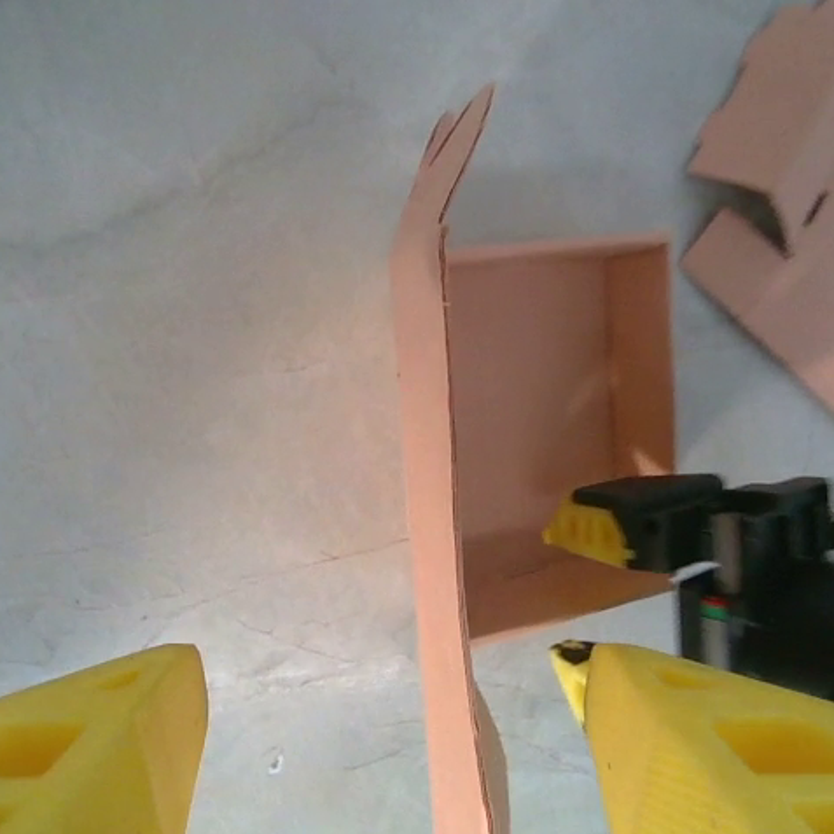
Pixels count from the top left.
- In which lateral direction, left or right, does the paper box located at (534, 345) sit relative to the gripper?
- Right
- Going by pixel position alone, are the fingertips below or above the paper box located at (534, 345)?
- Below
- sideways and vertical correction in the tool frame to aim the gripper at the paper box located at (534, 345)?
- 0.064 m to the right; 0.032 m down
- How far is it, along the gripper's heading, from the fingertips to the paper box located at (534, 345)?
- 0.223 m
